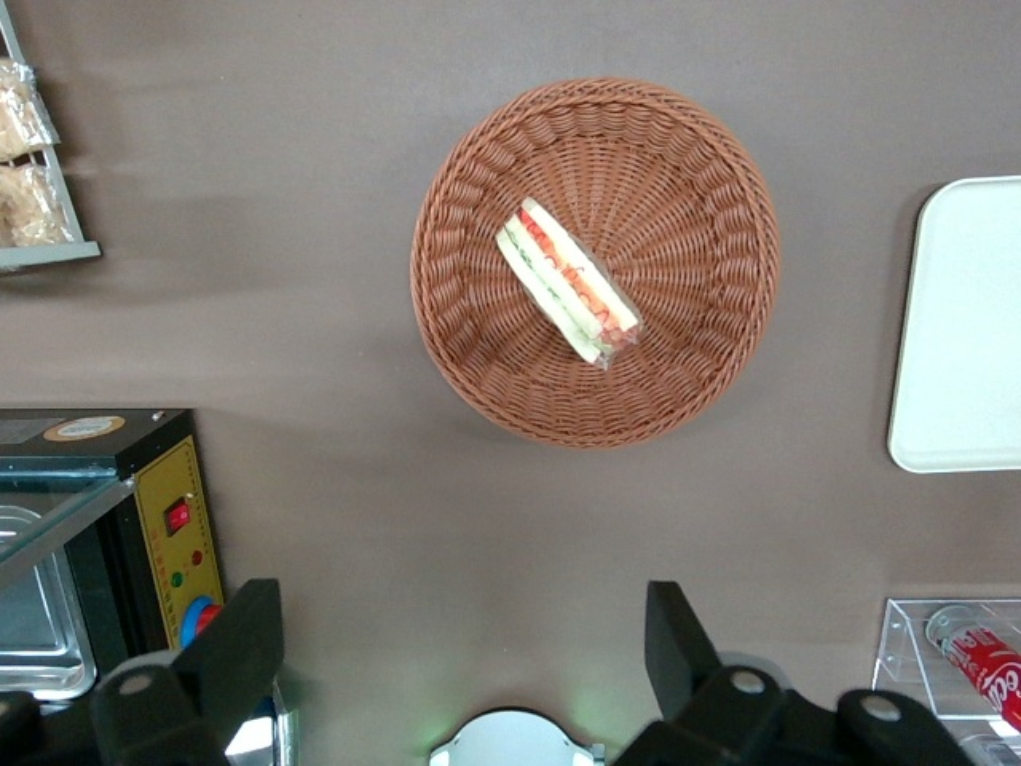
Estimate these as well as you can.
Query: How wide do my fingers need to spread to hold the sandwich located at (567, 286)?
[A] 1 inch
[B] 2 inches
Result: [B] 2 inches
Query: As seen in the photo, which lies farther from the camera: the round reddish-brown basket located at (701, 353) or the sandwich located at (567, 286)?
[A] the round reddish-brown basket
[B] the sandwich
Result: [A] the round reddish-brown basket
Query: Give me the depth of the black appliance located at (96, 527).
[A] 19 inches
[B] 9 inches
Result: [A] 19 inches
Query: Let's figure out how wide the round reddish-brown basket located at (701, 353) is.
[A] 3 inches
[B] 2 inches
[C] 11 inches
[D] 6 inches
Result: [C] 11 inches
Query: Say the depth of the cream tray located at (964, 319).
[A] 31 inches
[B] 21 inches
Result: [B] 21 inches
